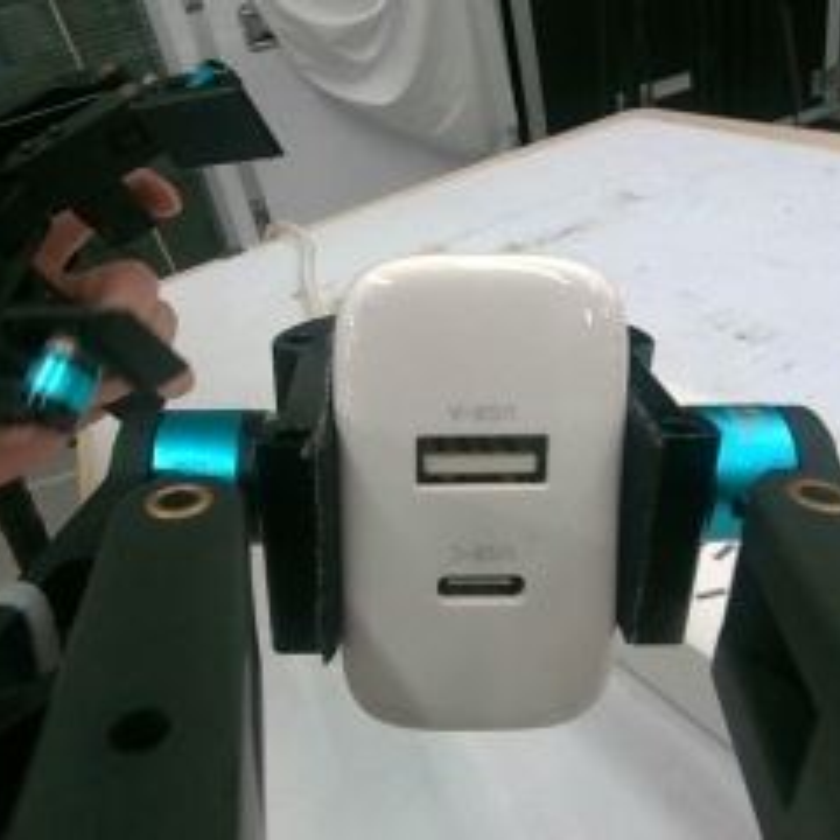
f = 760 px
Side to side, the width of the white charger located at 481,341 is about 33 mm.
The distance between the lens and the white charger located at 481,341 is 89 mm.
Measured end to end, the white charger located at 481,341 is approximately 57 mm.
